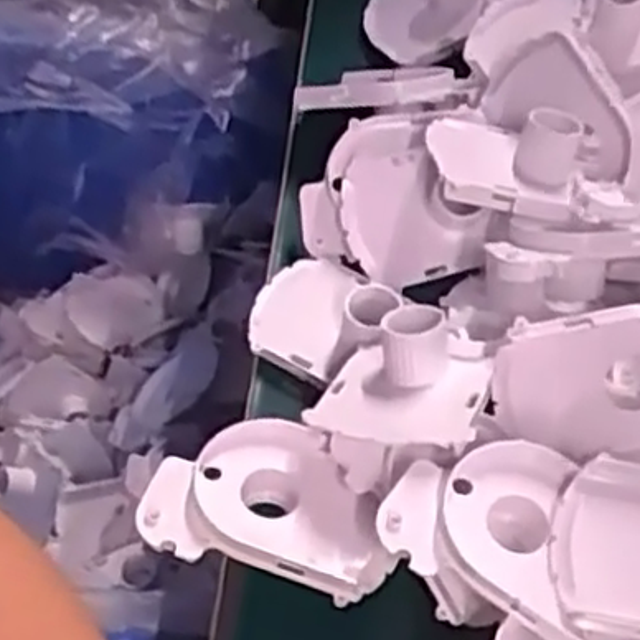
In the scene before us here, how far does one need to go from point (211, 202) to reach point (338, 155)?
0.380m

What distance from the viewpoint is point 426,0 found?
63.9 centimetres

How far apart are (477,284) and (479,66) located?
119 millimetres

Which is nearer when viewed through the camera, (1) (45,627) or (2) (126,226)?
(1) (45,627)

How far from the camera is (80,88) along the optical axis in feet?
2.711

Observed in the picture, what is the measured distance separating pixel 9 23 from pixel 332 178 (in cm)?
42.9

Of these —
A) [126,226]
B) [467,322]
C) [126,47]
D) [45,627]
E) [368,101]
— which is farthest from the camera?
[126,226]

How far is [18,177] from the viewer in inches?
34.88

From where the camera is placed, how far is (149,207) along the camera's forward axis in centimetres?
88.9

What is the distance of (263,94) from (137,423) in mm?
287

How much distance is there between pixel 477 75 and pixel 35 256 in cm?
53.9

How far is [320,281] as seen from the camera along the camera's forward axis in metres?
0.514

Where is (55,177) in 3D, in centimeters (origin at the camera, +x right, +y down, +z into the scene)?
(-21.1, -11.3, 86.3)

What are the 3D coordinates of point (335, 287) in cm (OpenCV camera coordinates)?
(0.8, -1.5, 51.2)

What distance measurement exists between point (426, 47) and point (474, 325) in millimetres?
221

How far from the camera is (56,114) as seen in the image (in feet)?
2.678

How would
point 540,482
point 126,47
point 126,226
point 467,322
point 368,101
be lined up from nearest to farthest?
point 540,482, point 467,322, point 368,101, point 126,47, point 126,226

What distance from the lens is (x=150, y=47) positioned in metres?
0.816

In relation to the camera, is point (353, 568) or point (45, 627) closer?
point (45, 627)

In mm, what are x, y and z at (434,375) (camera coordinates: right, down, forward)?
(47, 23, 436)

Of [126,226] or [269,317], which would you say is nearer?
[269,317]

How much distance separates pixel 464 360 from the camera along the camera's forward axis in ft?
1.481

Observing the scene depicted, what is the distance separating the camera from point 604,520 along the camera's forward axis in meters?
0.395
